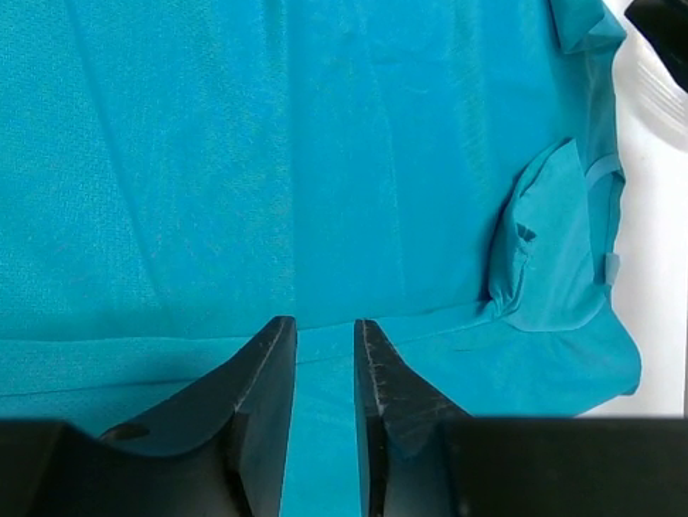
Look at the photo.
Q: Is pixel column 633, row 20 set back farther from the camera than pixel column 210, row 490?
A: yes
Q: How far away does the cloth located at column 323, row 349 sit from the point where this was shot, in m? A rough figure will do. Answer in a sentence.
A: Measured from the camera, the cloth located at column 323, row 349 is 0.23 m away.
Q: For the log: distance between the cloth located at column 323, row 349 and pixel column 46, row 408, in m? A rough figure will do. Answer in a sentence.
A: The distance from the cloth located at column 323, row 349 to pixel column 46, row 408 is 0.11 m.
